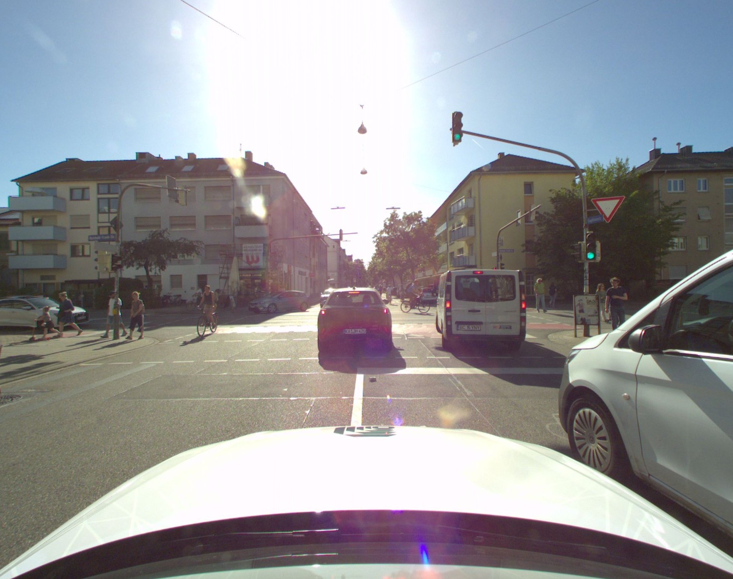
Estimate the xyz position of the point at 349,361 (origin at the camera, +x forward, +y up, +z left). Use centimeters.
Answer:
(780, -150, 37)

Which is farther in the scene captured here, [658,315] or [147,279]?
[147,279]

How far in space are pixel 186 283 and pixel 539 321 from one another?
3165 centimetres

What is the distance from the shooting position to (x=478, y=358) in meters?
8.02

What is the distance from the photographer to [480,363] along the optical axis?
25.0ft

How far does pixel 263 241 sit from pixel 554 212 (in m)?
27.7

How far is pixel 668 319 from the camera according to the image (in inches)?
94.3

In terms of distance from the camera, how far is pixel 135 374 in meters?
6.88

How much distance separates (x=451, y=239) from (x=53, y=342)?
42211mm

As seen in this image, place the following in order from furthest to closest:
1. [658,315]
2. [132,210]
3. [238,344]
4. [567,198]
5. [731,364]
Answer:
[132,210] → [567,198] → [238,344] → [658,315] → [731,364]

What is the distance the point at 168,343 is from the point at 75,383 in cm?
489

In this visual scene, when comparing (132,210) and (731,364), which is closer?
(731,364)

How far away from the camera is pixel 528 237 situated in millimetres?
35474

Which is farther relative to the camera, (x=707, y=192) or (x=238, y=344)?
(x=707, y=192)

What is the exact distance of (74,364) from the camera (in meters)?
8.05

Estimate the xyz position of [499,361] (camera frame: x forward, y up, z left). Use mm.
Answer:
(7769, -1465, -2758)

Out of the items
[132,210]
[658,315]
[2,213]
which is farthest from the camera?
[2,213]

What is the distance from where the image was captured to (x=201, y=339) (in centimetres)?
1191

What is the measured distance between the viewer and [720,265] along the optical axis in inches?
82.8

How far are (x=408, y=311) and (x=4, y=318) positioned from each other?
19218mm

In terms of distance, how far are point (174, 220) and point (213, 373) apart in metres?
33.9

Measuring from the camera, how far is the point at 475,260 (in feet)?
118

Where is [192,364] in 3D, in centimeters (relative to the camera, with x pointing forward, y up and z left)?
(770, -155, 364)
